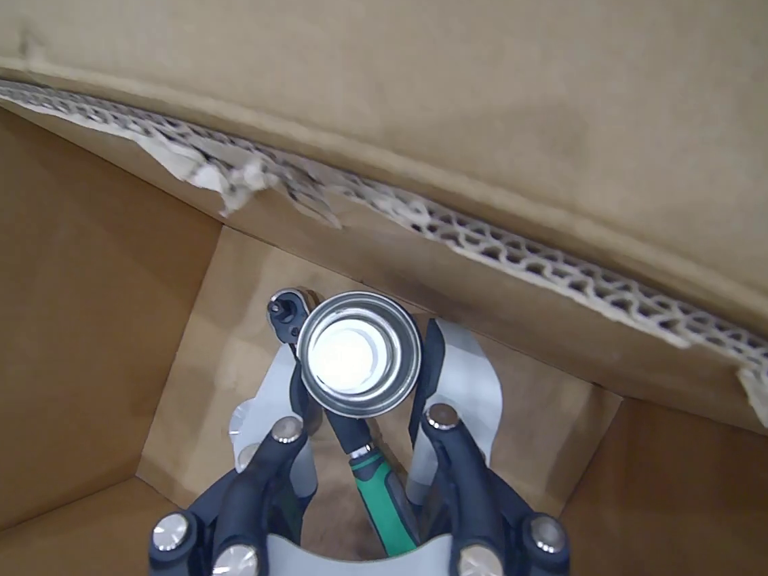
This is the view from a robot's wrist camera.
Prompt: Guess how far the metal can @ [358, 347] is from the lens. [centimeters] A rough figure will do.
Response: 10 centimeters

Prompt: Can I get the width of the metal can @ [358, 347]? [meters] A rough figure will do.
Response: 0.04 meters

